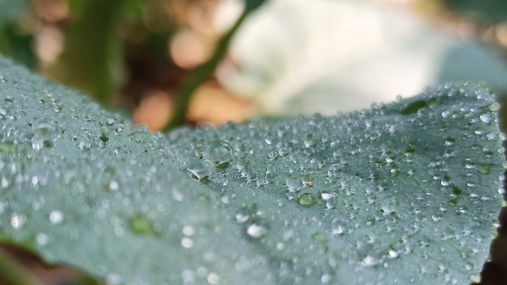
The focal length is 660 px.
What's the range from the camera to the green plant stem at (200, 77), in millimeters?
approximately 156 mm
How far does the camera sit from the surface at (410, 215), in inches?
approximately 3.4 in
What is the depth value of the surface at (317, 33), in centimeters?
approximately 20.7 cm
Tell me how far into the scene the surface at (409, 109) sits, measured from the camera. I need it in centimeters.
approximately 9.6 cm
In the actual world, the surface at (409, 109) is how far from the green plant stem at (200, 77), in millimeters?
approximately 69 mm
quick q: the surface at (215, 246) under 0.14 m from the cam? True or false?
true
